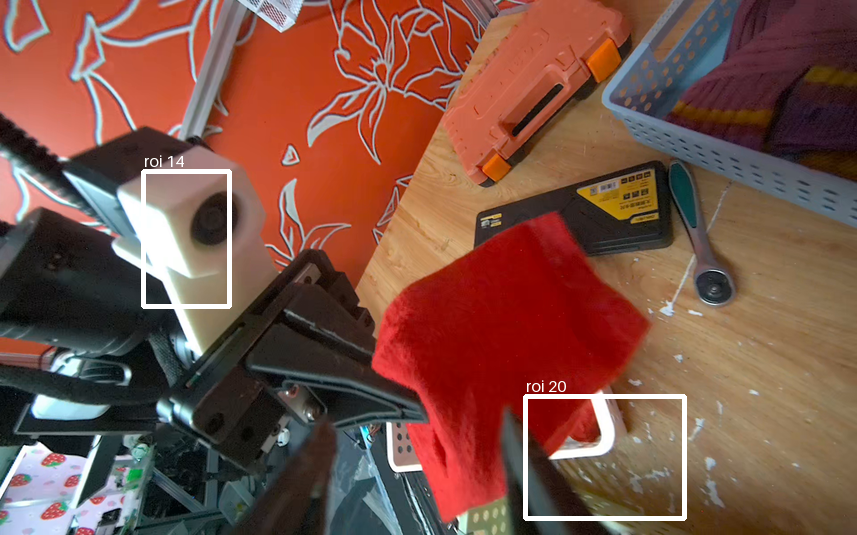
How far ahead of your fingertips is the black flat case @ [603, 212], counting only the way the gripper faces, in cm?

around 27.9 centimetres

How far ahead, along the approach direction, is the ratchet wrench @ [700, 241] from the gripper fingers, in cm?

around 21.1 centimetres

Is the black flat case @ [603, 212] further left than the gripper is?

no

